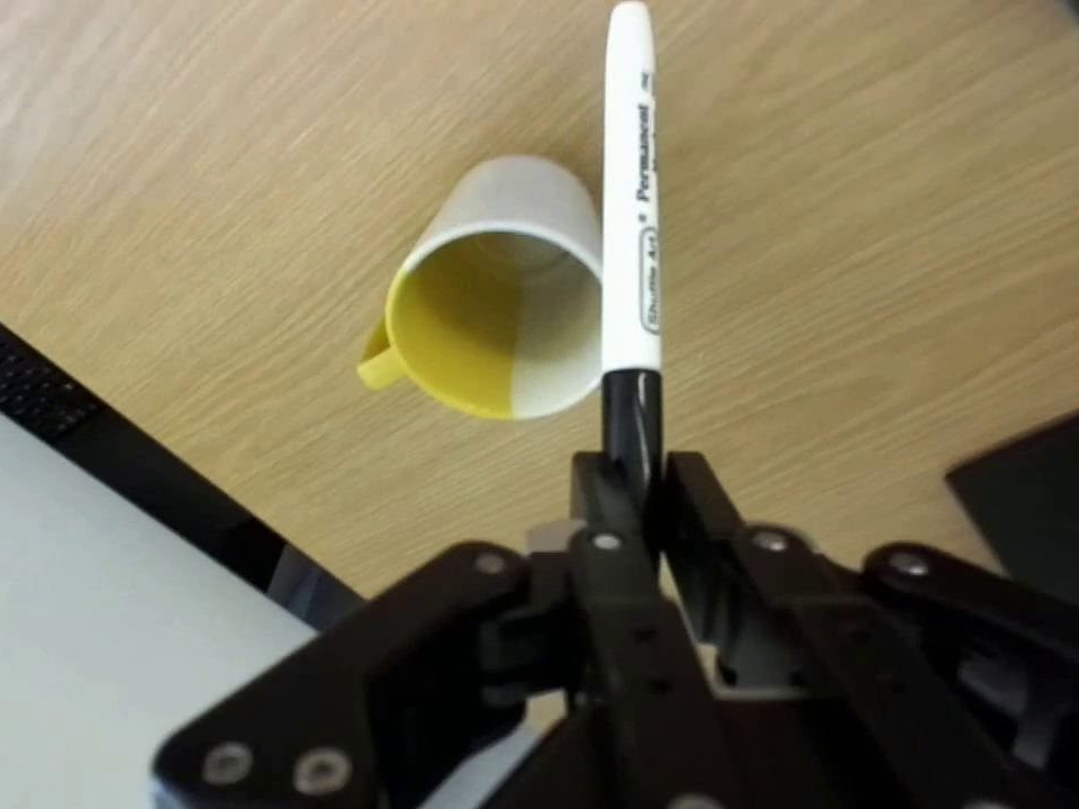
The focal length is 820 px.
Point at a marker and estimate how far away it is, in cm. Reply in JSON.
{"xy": [628, 127], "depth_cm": 17.8}
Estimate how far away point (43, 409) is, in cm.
69.5
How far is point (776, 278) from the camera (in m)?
0.43
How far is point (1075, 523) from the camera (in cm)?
49.2
